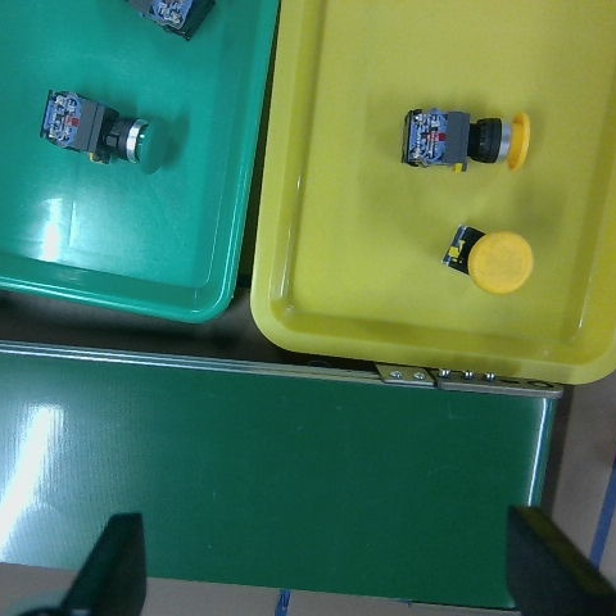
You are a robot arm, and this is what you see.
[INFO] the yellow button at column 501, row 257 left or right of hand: Right
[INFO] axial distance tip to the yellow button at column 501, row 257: 202 millimetres
